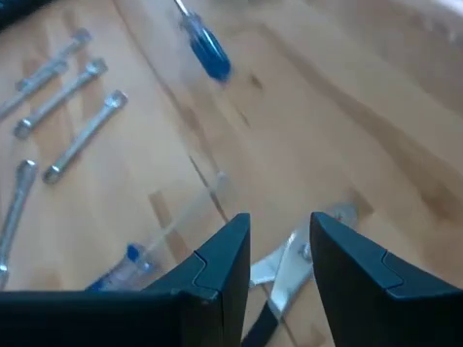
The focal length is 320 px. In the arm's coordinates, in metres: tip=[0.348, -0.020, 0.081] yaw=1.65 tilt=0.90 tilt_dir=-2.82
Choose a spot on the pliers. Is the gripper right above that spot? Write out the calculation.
Pliers: pixel (288, 272)
Going straight down, the gripper lands at: (326, 279)
Gap right in the picture: about -0.023 m
Gap up in the picture: about 0.004 m
Picture right, in the arm's axes = (cos(yaw), sin(yaw)) = (cos(1.65), sin(1.65)) = (-0.079, 0.997)
Picture up, in the arm's axes = (-sin(yaw), cos(yaw)) = (-0.997, -0.079)
Move = gap right * picture right + gap up * picture up = -0.023 * (-0.079, 0.997) + 0.004 * (-0.997, -0.079) = (-0.002, -0.023) m
New position = tip + move = (0.348, -0.020) + (-0.002, -0.023) = (0.346, -0.043) m
Distance to move = sqrt((-0.002)^2 + (-0.023)^2) = 0.023 m
Lined up (within 0.02 m)? 0.023 >= 0.02, so no
